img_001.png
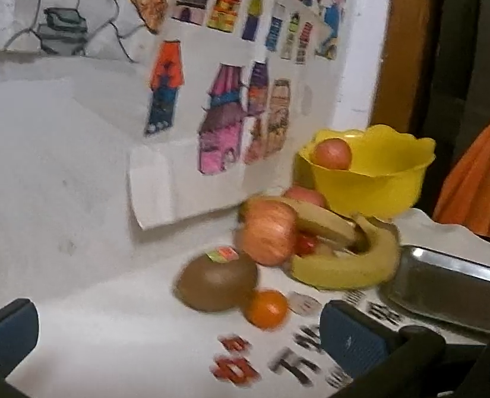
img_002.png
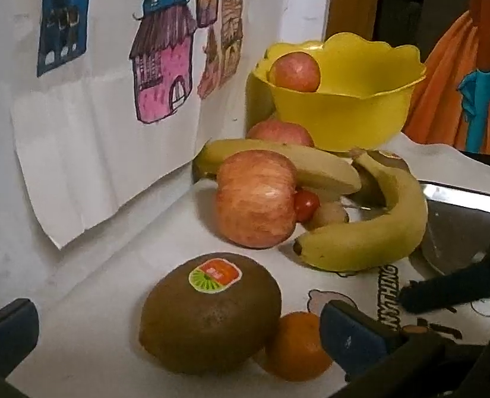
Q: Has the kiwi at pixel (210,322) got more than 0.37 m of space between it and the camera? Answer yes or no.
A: No.
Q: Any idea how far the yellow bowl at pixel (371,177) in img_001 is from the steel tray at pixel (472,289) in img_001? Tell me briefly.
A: ~0.208 m
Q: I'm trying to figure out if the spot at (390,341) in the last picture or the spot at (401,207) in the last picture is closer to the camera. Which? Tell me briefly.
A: Looks like the spot at (390,341) in the last picture.
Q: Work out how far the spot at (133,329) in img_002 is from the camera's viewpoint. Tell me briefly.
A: Approximately 0.208 m.
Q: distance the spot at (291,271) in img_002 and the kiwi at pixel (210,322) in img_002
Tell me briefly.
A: I'd say 0.122 m.
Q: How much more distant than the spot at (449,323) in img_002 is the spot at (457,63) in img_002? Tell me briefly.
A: Around 0.681 m, I think.
